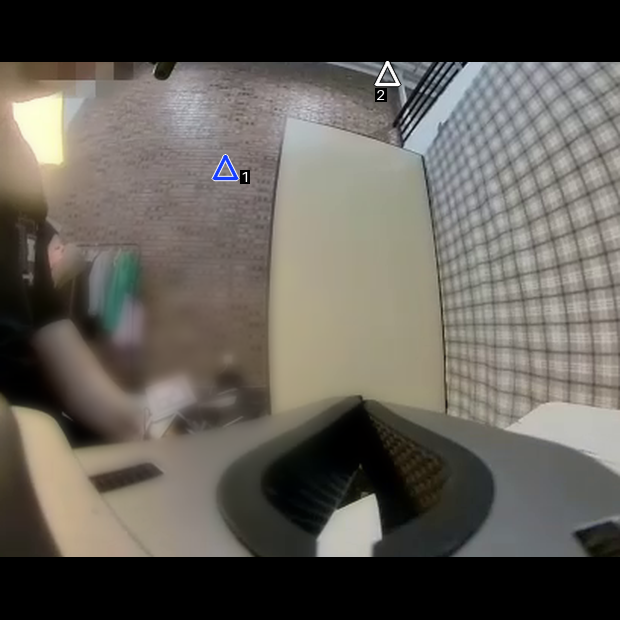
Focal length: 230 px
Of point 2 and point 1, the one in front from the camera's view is point 1.
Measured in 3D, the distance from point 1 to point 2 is 11.6 ft.
